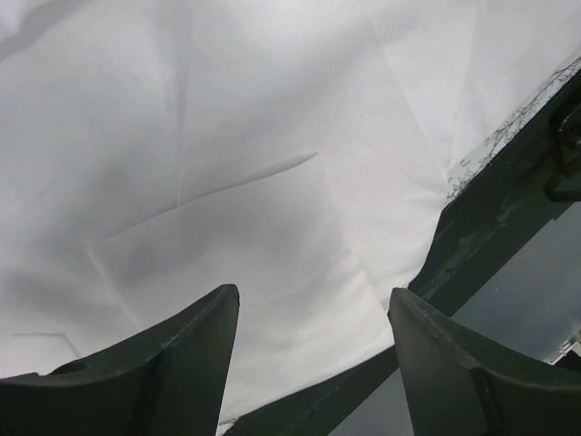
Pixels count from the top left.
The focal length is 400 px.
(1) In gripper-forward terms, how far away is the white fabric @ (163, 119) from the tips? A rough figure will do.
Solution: about 0.04 m
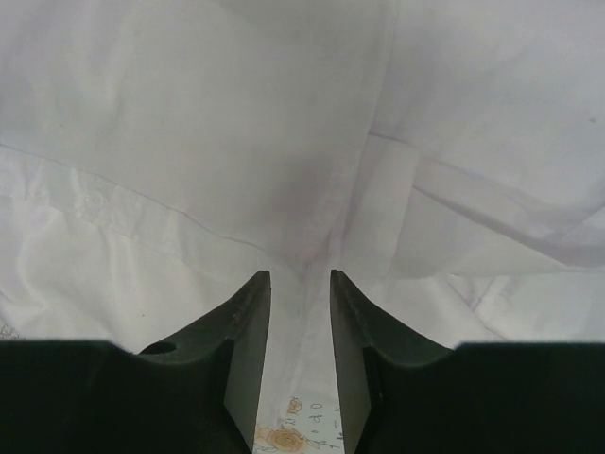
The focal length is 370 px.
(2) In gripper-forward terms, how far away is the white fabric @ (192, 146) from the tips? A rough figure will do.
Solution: about 0.09 m
